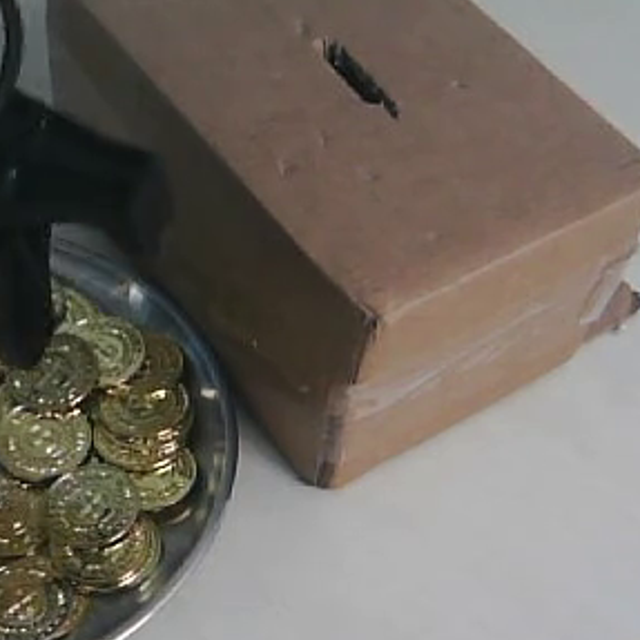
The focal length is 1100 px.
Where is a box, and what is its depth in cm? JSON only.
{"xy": [389, 221], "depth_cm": 34.9}
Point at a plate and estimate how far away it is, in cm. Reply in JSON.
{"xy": [183, 520], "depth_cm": 38.7}
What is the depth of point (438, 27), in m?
0.41
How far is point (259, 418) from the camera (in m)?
0.42
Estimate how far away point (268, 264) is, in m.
0.36
